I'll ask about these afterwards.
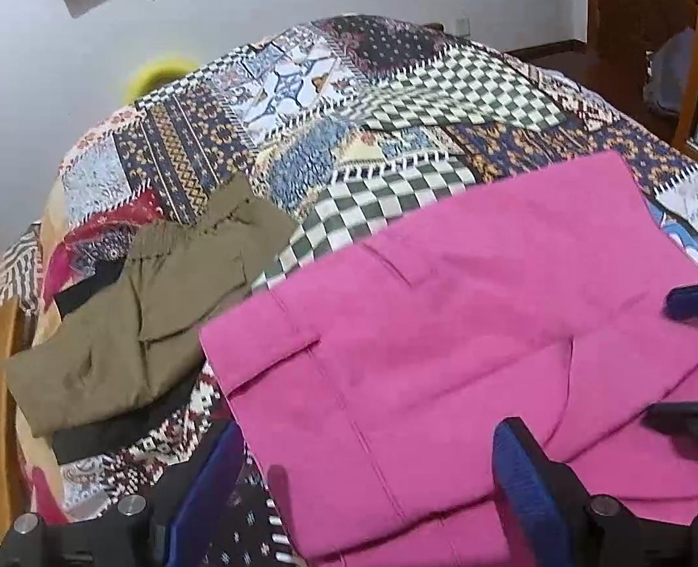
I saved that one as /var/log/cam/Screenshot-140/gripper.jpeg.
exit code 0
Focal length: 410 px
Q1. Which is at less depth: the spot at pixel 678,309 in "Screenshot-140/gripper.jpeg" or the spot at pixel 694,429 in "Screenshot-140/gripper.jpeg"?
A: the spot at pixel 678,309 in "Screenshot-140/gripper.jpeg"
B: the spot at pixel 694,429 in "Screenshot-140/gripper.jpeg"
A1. B: the spot at pixel 694,429 in "Screenshot-140/gripper.jpeg"

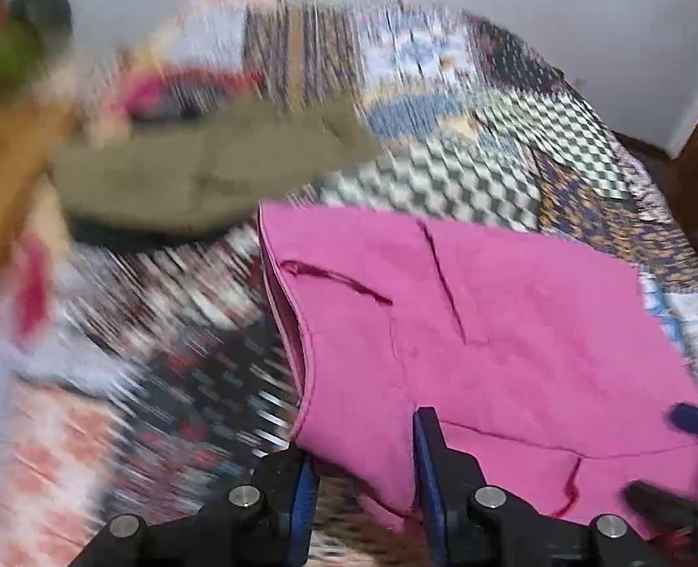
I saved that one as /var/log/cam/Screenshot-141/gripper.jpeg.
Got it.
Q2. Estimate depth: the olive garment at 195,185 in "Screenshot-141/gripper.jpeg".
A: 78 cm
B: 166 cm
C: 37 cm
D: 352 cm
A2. C: 37 cm

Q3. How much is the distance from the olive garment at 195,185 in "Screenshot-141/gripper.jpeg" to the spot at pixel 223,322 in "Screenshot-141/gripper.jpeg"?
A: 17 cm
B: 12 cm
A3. A: 17 cm

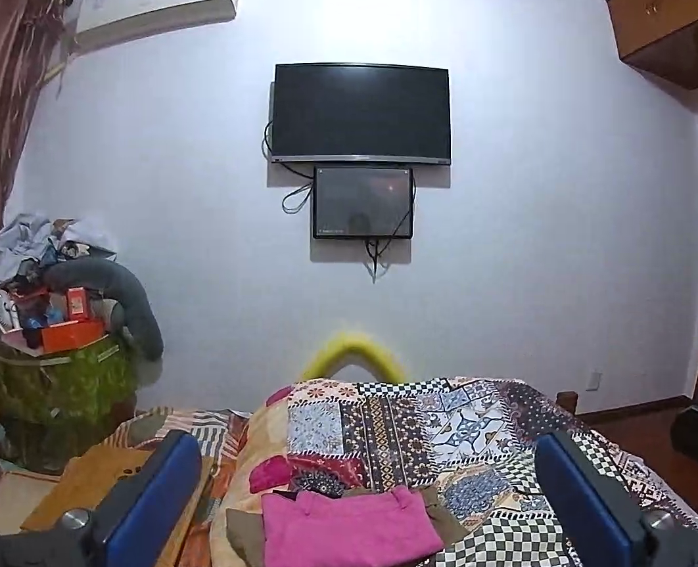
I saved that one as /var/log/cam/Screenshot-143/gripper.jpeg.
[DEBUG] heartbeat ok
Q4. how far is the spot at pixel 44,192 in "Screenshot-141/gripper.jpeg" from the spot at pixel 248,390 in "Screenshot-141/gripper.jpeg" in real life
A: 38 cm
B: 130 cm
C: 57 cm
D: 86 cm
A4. A: 38 cm

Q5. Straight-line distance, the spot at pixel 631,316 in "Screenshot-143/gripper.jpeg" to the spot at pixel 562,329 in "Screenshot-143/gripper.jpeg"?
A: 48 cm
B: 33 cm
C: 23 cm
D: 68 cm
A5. A: 48 cm

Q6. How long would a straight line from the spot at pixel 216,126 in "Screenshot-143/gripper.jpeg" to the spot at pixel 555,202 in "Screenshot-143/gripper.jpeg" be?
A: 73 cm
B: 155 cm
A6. B: 155 cm

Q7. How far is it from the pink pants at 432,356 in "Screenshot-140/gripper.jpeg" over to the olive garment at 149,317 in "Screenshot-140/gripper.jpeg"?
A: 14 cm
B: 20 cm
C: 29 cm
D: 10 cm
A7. C: 29 cm

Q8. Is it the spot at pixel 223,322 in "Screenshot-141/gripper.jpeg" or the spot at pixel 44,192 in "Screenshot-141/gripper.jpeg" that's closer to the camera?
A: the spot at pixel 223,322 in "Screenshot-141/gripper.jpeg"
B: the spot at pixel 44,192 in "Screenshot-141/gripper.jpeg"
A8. A: the spot at pixel 223,322 in "Screenshot-141/gripper.jpeg"

